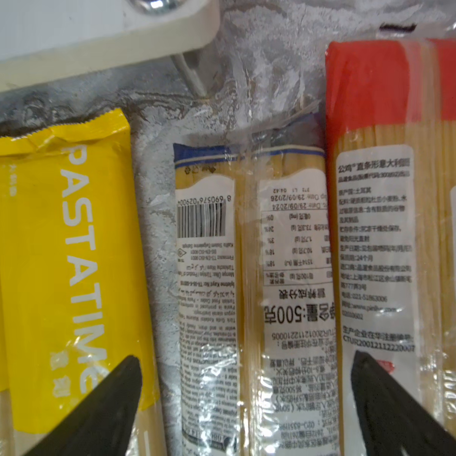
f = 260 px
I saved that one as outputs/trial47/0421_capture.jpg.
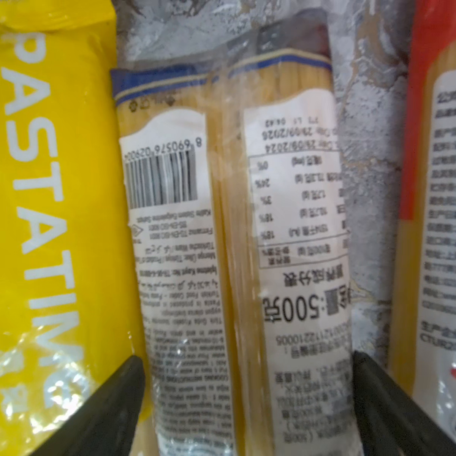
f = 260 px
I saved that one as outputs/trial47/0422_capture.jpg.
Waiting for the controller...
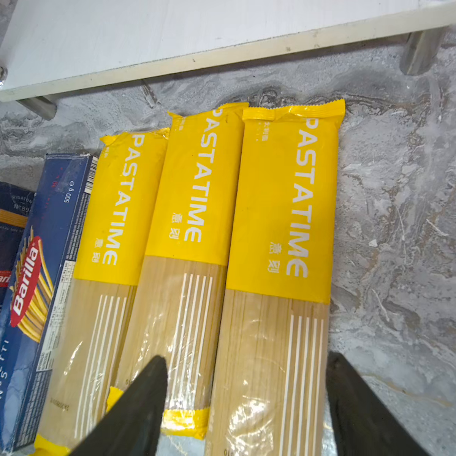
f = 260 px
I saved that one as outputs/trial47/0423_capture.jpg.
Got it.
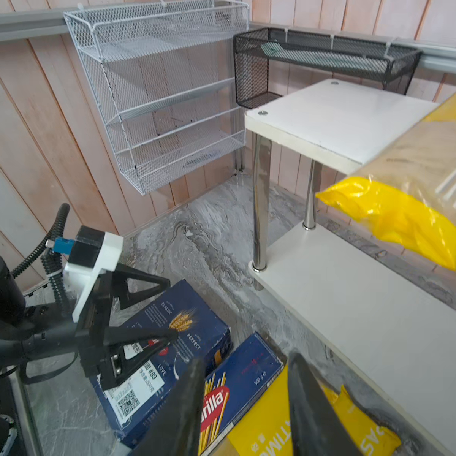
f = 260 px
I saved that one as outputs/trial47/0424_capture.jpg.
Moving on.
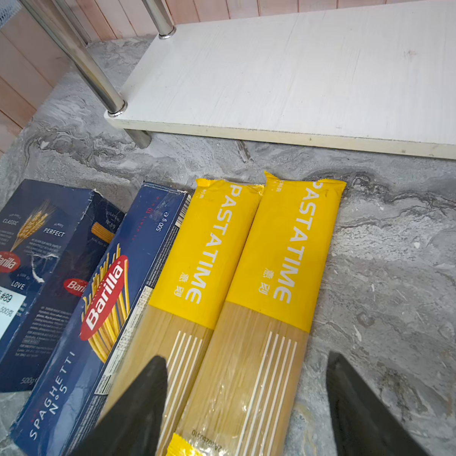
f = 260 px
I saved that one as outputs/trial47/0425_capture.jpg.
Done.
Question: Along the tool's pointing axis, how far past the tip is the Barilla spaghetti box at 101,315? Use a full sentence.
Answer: The remaining forward travel before the fingers are even with the Barilla spaghetti box at 101,315 is 12.6cm.

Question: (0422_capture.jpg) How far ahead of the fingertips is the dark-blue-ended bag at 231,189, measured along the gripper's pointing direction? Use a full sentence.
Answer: Measured along the approach axis, the fingertips are short of the dark-blue-ended bag at 231,189 by 1.9cm.

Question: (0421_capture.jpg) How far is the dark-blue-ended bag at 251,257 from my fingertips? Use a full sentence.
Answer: From the fingertips, the distance to the dark-blue-ended bag at 251,257 comes to 5.1cm.

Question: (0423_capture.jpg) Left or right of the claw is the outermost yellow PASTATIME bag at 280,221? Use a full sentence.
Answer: The lateral correction needed for the outermost yellow PASTATIME bag at 280,221 is to the right.

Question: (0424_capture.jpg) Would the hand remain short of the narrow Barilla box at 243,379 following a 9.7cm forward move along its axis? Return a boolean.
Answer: true

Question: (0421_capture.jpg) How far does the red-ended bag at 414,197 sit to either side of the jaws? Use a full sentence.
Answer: The left-right offset of the red-ended bag at 414,197 with respect to the end effector is 8.0cm right.

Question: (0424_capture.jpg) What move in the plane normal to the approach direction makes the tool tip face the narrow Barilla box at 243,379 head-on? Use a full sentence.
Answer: In the wrist camera view, aligning the jaws with the narrow Barilla box at 243,379 takes a move of 0.7cm left and 29.0cm down.

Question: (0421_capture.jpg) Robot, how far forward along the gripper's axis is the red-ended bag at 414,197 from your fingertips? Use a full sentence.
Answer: The forward offset of the red-ended bag at 414,197 from the gripper's fingertips along the gripper's pointing direction is 5.4cm.

